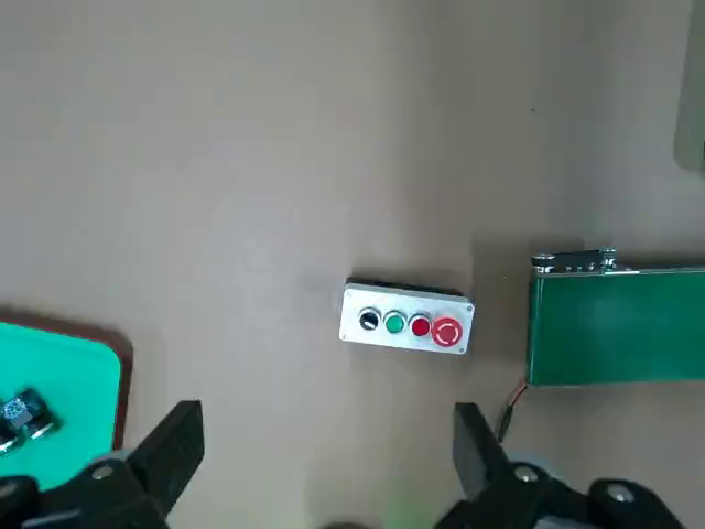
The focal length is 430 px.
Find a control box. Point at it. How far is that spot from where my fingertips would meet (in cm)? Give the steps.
Where the fingertips would meet: pixel (331, 409), depth ≈ 15.6 cm
Control box: pixel (404, 316), depth ≈ 55.4 cm
Forward = object depth - fingertip depth = 55.4 - 15.6 = 39.8 cm
Right of the fingertips ≈ 7.3 cm
Down from the fingertips ≈ 0.9 cm
Total distance = √(forward² + right² + down²) = √(39.8² + 7.3² + 0.9²) = 40.5 cm
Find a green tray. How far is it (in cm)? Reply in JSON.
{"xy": [79, 374], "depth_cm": 63.1}
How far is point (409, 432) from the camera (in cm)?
66.6
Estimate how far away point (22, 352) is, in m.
0.624
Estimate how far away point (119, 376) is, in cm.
61.4
